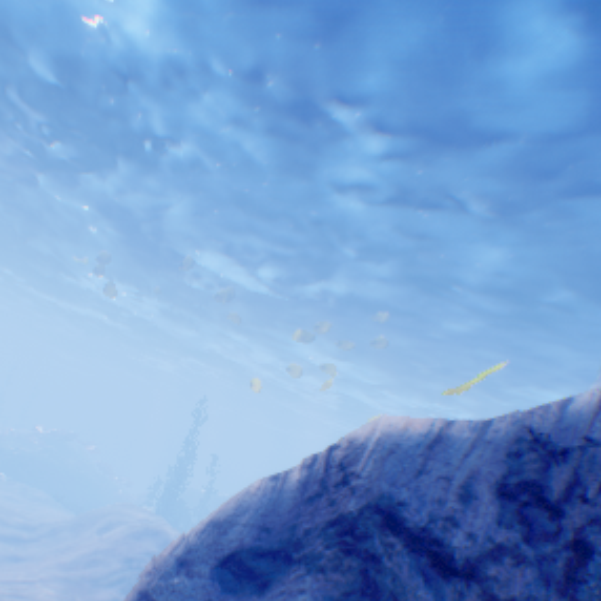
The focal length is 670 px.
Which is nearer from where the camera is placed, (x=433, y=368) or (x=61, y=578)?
(x=61, y=578)

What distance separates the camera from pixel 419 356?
96.8 feet

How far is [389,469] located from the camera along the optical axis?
475cm

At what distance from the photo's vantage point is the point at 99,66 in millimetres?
14852

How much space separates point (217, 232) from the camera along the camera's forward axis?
22.4 metres

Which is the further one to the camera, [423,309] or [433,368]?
[433,368]

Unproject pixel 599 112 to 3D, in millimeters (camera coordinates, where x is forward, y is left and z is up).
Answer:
(12109, -4407, 2647)

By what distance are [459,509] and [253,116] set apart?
12000mm

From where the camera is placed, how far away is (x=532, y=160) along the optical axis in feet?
45.4

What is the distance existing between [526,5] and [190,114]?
24.5ft

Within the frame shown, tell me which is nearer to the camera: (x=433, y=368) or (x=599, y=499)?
(x=599, y=499)

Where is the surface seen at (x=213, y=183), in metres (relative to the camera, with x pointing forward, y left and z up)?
(18.86, 2.47, 2.93)

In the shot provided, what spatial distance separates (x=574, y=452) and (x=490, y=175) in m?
11.1

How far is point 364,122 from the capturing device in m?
14.2

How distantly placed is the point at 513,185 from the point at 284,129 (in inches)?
184

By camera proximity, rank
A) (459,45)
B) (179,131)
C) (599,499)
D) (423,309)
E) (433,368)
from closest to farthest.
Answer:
(599,499) → (459,45) → (179,131) → (423,309) → (433,368)

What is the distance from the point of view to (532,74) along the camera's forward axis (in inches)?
461

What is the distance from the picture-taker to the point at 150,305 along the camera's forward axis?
36836 millimetres

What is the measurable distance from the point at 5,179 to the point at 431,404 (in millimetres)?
25261

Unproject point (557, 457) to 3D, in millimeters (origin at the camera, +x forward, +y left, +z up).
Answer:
(4267, -1521, -986)

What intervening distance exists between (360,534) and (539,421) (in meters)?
1.35

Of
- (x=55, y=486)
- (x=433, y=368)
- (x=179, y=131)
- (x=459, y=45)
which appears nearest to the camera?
(x=459, y=45)

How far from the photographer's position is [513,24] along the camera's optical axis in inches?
428
